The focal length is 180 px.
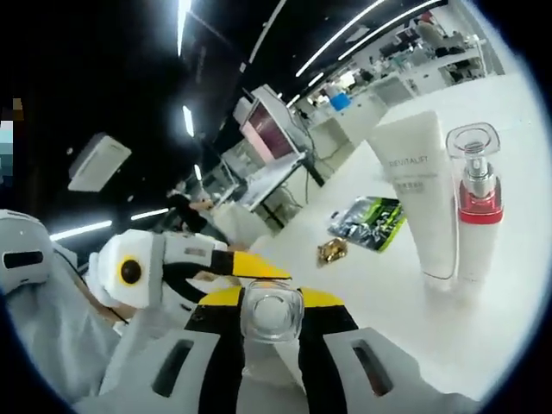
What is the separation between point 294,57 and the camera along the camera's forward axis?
3569 mm

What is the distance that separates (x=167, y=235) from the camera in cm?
16.9

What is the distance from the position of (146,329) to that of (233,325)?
0.237m

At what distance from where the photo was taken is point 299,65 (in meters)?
4.096

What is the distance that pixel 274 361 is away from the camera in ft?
0.661

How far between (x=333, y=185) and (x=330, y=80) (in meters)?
5.216

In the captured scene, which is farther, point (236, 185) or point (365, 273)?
point (236, 185)

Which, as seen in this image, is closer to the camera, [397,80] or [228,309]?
[228,309]

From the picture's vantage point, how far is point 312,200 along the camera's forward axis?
0.590 m

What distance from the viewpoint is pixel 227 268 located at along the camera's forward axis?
0.144 metres

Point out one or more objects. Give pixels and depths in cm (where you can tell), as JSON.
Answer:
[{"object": "red-collared pump bottle", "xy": [473, 210]}, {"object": "white tube", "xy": [419, 194], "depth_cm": 9.7}, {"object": "white table", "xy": [483, 336]}, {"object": "green sachet", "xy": [371, 223], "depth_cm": 30.4}, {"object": "small gold wrapper", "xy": [332, 251], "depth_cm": 32.7}]

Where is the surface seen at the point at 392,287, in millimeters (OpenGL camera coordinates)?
(154, -101, -181)

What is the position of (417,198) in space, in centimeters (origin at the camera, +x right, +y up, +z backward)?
(10.3, 0.7, -10.0)

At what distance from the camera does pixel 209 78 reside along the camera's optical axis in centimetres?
50.1

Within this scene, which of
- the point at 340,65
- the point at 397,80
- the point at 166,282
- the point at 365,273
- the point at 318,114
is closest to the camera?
the point at 166,282

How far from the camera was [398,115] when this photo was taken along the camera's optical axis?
63.9cm

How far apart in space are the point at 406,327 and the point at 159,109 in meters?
3.396

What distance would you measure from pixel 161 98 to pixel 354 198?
3.054m
